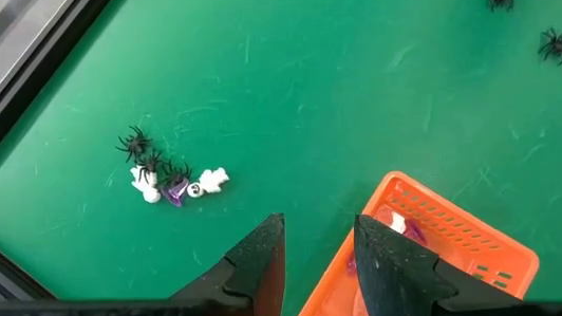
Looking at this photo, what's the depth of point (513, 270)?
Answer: 22.1 cm
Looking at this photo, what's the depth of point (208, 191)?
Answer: 29.3 cm
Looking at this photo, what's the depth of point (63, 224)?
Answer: 30.5 cm
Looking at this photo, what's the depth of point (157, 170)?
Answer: 30.2 cm
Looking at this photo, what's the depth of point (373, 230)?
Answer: 9.0 cm
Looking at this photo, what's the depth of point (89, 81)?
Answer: 32.9 cm
